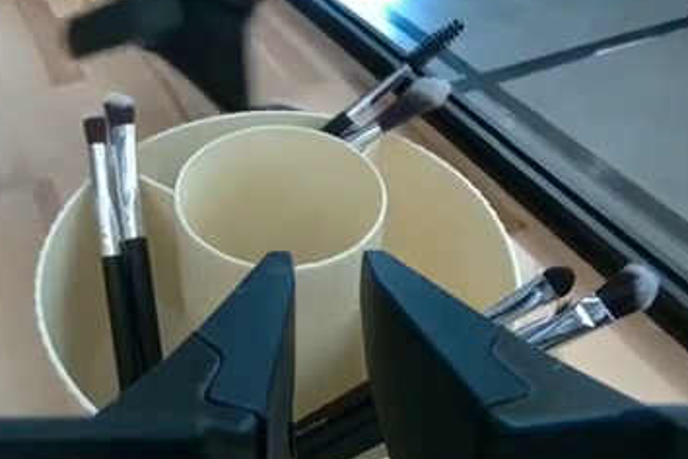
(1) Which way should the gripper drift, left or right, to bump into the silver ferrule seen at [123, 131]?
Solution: left
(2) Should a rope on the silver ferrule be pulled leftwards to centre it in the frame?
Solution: no
